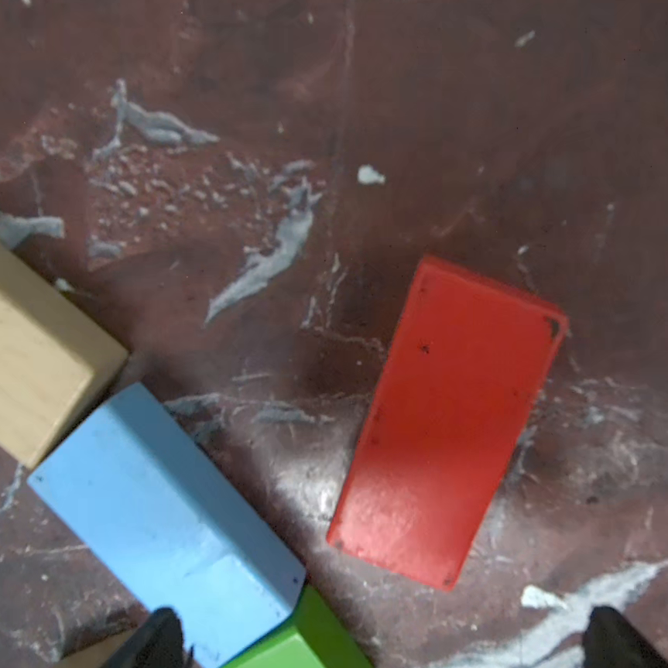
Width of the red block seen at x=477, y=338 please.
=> About 2.9 cm, judging by the image.
